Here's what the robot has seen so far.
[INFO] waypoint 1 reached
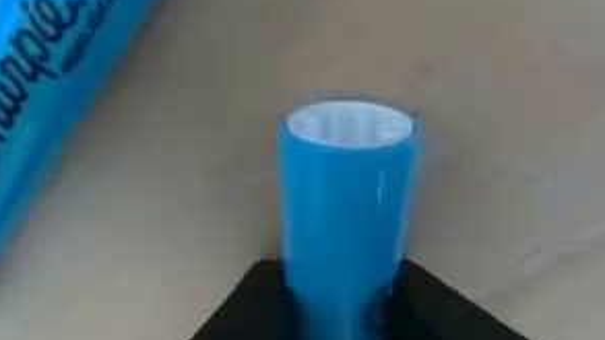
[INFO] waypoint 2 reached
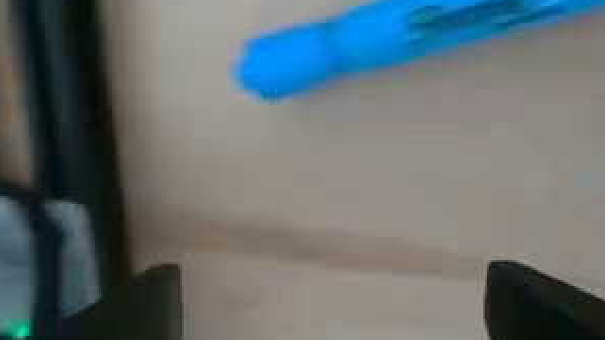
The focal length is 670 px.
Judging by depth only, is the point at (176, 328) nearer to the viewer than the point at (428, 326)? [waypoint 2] yes
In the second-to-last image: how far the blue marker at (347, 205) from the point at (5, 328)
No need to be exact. Around 0.06 m, point to point.
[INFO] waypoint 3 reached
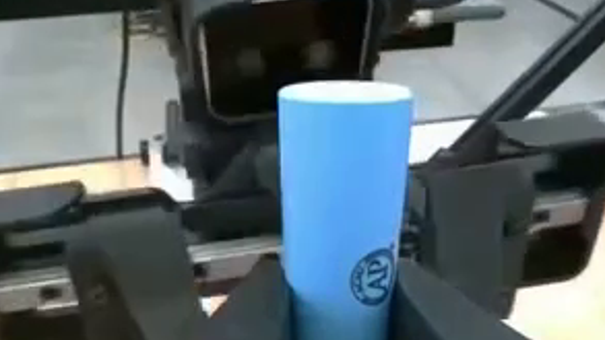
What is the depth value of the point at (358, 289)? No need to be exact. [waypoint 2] Looks like 0.21 m.
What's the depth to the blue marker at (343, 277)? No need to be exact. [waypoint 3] 0.09 m, roughly.
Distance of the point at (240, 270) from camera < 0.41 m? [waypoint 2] yes
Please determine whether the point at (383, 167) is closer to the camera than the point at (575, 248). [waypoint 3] yes
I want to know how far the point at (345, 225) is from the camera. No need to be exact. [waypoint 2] The camera is 0.20 m from the point at (345, 225).
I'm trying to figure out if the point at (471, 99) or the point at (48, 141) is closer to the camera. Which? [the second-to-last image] That's the point at (471, 99).
